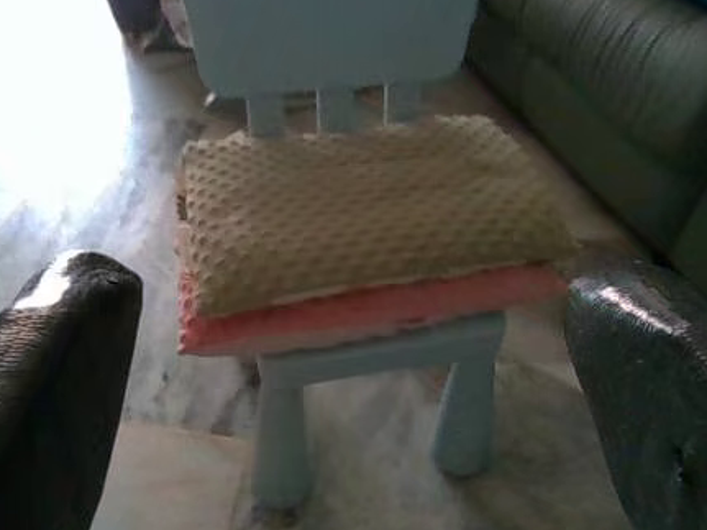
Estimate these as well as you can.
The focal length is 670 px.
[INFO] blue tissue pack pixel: Not visible.
[INFO] thin pink cushion (x, y): 353,314
[INFO] pillow (x, y): 353,201
